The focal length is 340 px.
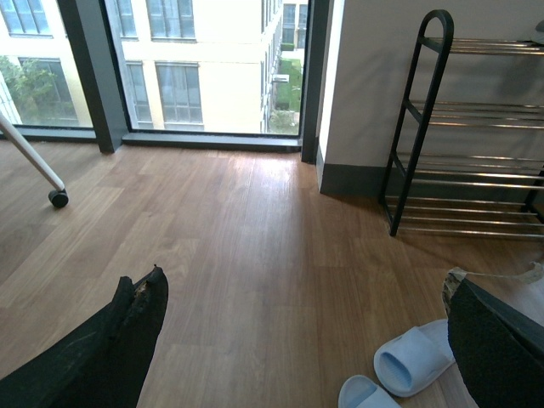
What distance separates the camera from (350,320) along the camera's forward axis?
2.336ft

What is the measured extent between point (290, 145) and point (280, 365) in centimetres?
97.3

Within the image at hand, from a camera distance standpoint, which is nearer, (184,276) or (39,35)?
(184,276)

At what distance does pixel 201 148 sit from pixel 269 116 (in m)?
0.352

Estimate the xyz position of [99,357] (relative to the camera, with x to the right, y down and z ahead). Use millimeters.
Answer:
(-35, 30, 67)

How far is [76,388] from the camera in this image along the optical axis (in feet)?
0.202

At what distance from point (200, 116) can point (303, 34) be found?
58.0cm

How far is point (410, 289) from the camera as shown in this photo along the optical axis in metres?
0.785

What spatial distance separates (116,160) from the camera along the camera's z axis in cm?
133.5

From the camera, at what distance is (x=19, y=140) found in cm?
98.0

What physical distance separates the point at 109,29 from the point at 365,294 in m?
1.319

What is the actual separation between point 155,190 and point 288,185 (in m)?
0.449

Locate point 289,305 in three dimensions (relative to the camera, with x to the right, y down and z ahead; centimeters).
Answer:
(3.9, 21.1, 74.1)

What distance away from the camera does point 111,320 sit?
7.4cm

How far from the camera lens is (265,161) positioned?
134.1cm

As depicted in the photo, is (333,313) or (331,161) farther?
(331,161)

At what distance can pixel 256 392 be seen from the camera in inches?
23.18

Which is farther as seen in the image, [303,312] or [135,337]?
[303,312]

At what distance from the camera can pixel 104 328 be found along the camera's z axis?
0.072m

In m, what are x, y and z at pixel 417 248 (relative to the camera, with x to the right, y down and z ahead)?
(0.391, 0.105, 0.903)

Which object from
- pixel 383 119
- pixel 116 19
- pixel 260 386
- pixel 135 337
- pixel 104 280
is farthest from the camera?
pixel 116 19

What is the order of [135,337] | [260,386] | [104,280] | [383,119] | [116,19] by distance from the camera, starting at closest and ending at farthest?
[135,337] < [260,386] < [104,280] < [383,119] < [116,19]

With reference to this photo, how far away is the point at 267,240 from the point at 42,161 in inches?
28.63
